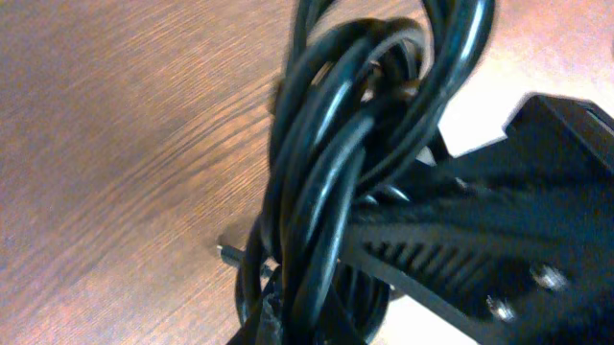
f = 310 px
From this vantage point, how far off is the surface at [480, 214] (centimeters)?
I'd say 8.6 cm.
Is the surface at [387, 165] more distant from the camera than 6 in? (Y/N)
N
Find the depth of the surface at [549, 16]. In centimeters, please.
The depth is 35.1 cm.
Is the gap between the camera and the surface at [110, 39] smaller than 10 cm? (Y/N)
N
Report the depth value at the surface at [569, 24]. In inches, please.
The depth is 14.2 in.
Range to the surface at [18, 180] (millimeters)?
About 205 mm.
